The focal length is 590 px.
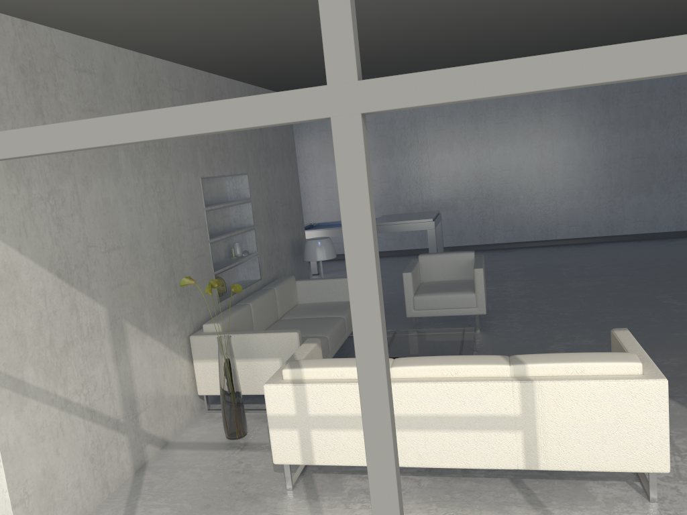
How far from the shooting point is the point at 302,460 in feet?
10.0

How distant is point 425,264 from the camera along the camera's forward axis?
617 cm

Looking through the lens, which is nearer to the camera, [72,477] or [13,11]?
[13,11]

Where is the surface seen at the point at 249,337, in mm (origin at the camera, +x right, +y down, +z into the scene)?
(-641, 545, 4046)

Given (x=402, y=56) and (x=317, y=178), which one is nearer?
(x=402, y=56)

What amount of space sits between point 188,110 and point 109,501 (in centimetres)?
289

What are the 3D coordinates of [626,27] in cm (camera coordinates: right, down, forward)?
(226, -183, 474)

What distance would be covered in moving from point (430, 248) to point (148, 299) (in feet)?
15.6

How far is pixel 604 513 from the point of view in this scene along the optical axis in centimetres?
265

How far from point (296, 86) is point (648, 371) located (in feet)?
14.6

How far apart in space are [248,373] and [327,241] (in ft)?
7.74

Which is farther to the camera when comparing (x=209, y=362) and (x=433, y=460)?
(x=209, y=362)

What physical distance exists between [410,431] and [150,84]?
9.04 feet

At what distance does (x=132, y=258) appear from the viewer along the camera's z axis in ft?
11.8

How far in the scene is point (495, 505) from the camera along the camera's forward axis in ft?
9.19

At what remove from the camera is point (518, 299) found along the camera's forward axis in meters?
6.58

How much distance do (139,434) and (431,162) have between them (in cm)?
749

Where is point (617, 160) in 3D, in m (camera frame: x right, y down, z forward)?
(4.30, -1.52, 9.34)

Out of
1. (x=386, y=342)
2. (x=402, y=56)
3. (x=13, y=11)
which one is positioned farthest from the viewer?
(x=402, y=56)

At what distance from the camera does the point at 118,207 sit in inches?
138

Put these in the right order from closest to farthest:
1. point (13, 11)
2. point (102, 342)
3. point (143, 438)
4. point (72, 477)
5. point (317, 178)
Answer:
point (13, 11)
point (72, 477)
point (102, 342)
point (143, 438)
point (317, 178)

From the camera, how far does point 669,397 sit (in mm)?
3750

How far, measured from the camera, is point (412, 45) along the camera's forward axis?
456 cm
